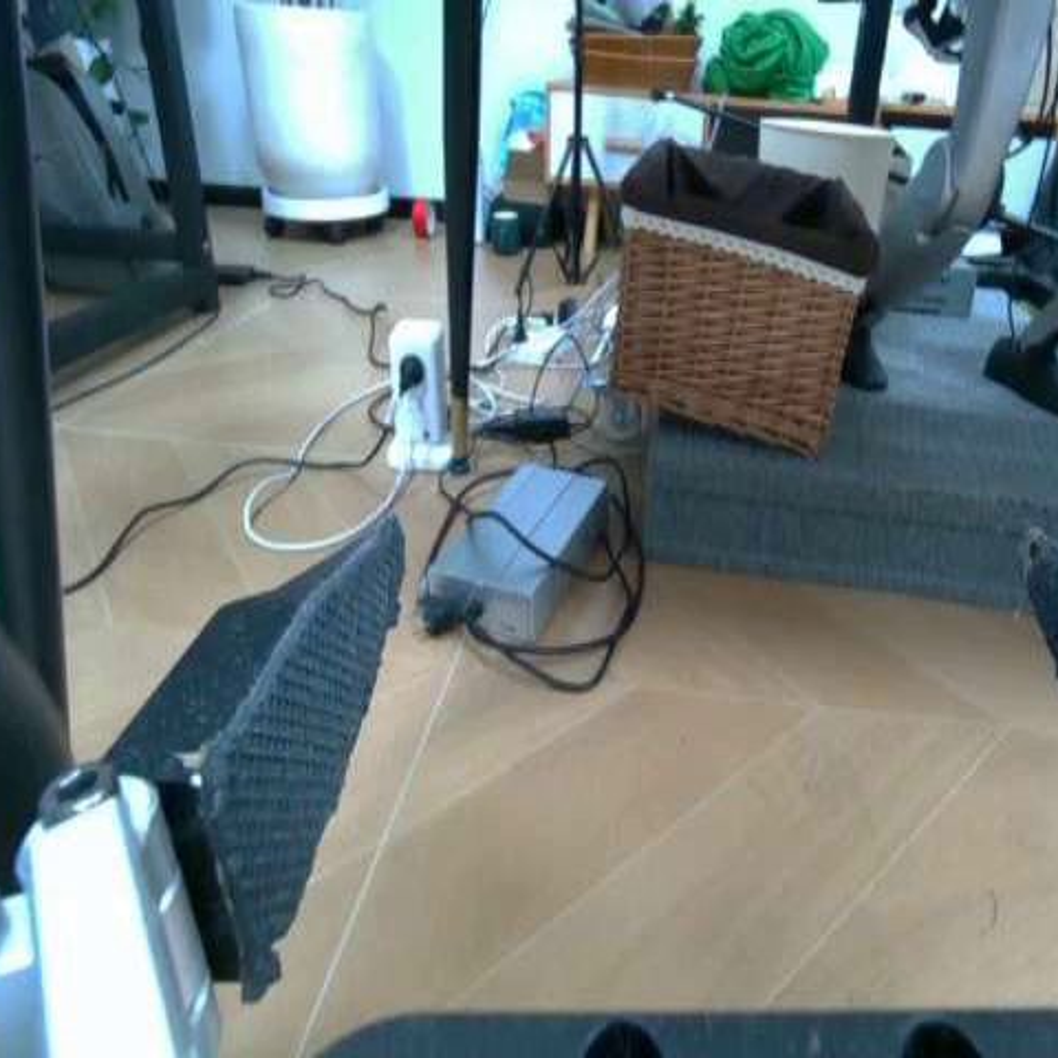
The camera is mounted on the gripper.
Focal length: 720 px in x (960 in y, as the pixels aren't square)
max dimension of the woven wicker basket ... 0.280 m.
